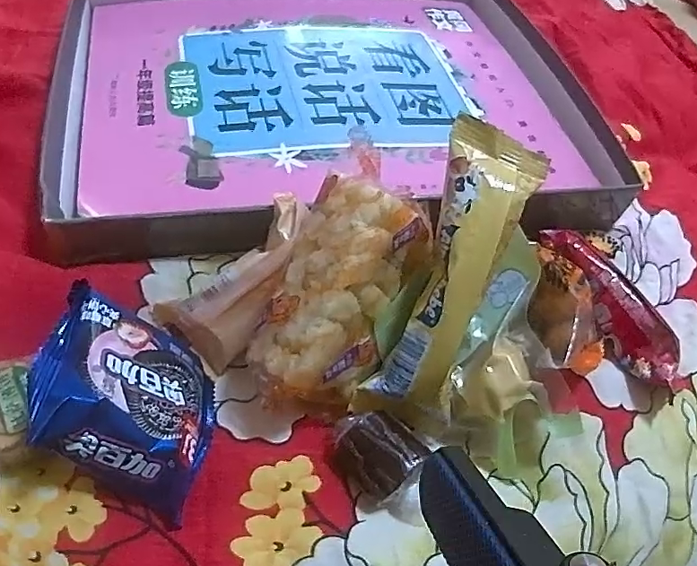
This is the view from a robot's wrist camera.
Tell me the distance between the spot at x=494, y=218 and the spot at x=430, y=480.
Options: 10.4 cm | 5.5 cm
10.4 cm

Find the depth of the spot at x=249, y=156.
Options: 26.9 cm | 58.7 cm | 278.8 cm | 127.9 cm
26.9 cm

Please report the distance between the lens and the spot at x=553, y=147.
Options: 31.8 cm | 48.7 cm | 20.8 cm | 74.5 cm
31.8 cm

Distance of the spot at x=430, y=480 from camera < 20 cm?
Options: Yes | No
Yes

